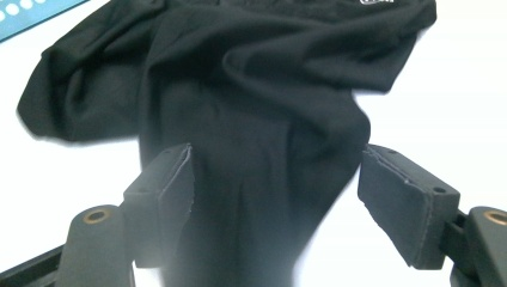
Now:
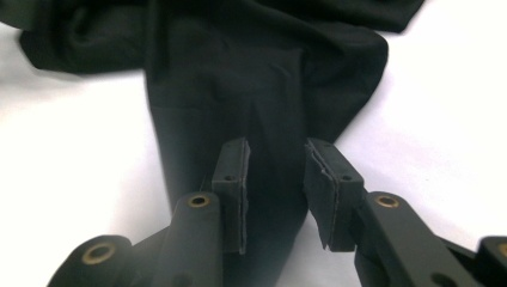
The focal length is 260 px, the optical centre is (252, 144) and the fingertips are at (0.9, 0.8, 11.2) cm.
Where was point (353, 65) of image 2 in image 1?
[337, 141]
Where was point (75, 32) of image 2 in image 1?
[72, 100]
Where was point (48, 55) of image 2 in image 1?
[45, 122]
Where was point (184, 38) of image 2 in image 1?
[176, 106]
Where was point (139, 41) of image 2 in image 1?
[133, 112]
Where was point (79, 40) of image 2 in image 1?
[76, 108]
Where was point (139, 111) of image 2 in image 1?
[131, 173]
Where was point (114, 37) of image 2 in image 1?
[108, 103]
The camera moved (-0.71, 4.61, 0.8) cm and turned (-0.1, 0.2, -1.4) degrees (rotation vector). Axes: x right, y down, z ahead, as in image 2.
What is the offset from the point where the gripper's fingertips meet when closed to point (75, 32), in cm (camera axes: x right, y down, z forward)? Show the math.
Match in image 1: (72, 100)
Lens distortion: small
Corrected for the turn = (72, 100) rotated by (0.1, -0.2, 1.4) degrees = (72, 95)
Disparity in y = 95 - 32 = 63 px
Pixels from centre = 95 - 144 = -49 px
Depth = (focal length * move down - pixels from centre * move ahead) / disparity = (260 * 4.61 - (-49) * 0.8) / 63 = (1198.6 - (-39.2)) / 63 = 1237.8 / 63 = 19.6 cm
Right of the camera = (x - centre x) * depth / focal length = (75 - 252) * 19.6 / 260 = -13.3 cm
Down from the camera = (y - centre y) * depth / focal length = (32 - 144) * 19.6 / 260 = -8.4 cm
From the fingertips = (right, down, depth) - fingertips = (-13.3, -8.4, 19.6) - (0.9, 0.8, 11.2) = (-14.2, -9.2, 8.4) cm
Would closing now pinch that exact spot? no
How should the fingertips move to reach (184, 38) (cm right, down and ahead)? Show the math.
Match in image 1: (176, 106)
Lens distortion: small
Corrected for the turn = (176, 106) rotated by (0.1, -0.2, 1.4) degrees = (176, 104)
Disparity in y = 104 - 38 = 66 px
Pixels from centre = 104 - 144 = -40 px
Depth = (focal length * move down - pixels from centre * move ahead) / disparity = (260 * 4.61 - (-40) * 0.8) / 66 = (1198.6 - (-32)) / 66 = 1230.6 / 66 = 18.6 cm
Right of the camera = (x - centre x) * depth / focal length = (184 - 252) * 18.6 / 260 = -4.9 cm
Down from the camera = (y - centre y) * depth / focal length = (38 - 144) * 18.6 / 260 = -7.6 cm
From the fingertips = (right, down, depth) - fingertips = (-4.9, -7.6, 18.6) - (0.9, 0.8, 11.2) = (-5.8, -8.4, 7.4) cm
Would closing now pinch that exact spot? no
